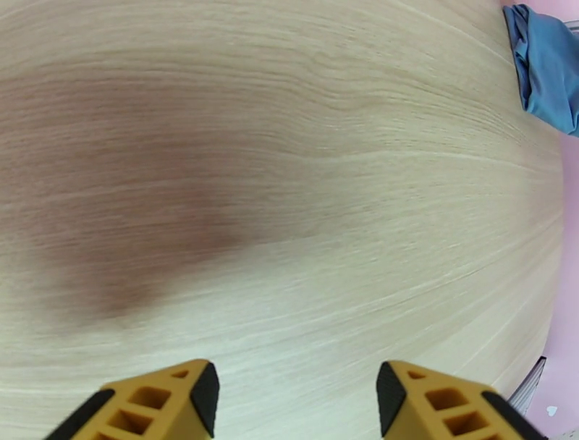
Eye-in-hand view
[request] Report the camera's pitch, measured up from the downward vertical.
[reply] About 25°
